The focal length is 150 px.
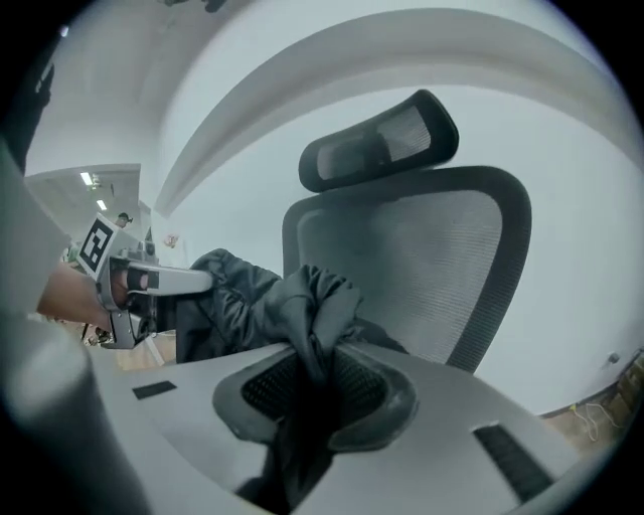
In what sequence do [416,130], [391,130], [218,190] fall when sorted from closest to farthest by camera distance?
[416,130] → [391,130] → [218,190]

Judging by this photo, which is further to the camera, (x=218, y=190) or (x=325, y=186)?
(x=218, y=190)

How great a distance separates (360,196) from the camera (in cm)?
30.1

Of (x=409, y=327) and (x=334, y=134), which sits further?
(x=334, y=134)

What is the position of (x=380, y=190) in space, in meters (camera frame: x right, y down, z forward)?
(0.114, -0.136, 0.271)

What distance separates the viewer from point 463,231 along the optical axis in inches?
6.70

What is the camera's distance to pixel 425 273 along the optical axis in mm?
206

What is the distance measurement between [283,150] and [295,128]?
0.09 meters

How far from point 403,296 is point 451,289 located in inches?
2.93

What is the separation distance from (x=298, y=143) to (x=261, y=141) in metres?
0.19

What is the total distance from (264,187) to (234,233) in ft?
0.91

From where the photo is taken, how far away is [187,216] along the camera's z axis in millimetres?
930

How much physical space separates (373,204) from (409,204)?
0.07 metres

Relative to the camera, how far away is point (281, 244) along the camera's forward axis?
52.4 centimetres

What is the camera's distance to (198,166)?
2.408 feet

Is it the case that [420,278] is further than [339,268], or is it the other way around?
[339,268]

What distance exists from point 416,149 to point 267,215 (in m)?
0.49

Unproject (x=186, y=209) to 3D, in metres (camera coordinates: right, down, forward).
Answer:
(-1.063, -0.396, 0.922)

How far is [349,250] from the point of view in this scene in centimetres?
30.8

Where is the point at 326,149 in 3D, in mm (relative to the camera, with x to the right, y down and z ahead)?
(10, -284, 339)

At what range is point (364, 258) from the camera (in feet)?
0.93

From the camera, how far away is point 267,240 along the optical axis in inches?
21.83

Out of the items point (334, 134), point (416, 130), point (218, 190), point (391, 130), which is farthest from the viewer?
point (218, 190)
